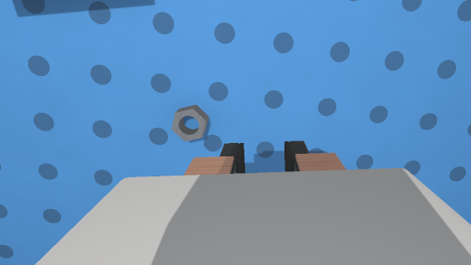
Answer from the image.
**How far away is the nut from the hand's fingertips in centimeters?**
14.8

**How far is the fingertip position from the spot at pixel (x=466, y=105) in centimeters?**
26.7

